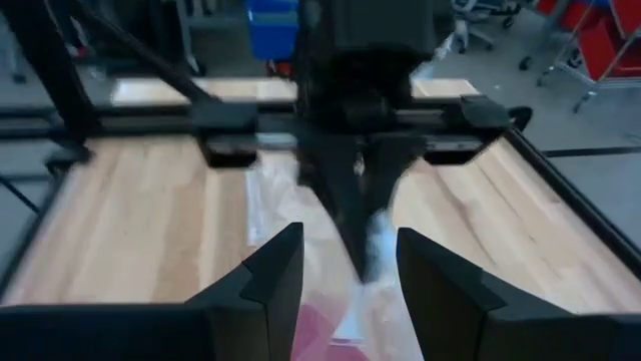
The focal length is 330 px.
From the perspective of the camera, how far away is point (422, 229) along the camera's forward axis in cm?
43.8

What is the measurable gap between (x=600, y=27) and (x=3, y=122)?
3266 mm

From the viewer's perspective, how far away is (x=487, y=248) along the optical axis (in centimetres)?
42.4

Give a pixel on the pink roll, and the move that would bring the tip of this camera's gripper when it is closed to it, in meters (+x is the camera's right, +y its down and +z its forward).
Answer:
(319, 326), offset (-0.013, 0.130, 0.225)

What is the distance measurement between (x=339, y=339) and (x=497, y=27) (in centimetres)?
412.2

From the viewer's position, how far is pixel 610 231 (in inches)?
17.62

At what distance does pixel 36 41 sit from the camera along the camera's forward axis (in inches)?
15.53

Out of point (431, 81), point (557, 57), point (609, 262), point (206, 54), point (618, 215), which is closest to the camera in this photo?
point (609, 262)

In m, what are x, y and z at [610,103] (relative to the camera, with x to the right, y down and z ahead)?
(2.325, -0.632, 2.596)

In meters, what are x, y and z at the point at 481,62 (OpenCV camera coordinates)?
(1.447, -1.088, 2.939)

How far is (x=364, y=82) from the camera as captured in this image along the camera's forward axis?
0.185 m

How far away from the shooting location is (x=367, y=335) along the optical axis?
33.2 cm

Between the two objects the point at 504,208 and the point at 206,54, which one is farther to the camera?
the point at 206,54

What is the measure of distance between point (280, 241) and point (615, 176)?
2594mm

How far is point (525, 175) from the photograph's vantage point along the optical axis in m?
0.537

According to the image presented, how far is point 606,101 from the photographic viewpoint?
103.11 inches

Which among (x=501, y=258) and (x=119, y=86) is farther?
(x=119, y=86)

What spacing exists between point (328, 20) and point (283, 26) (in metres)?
1.691
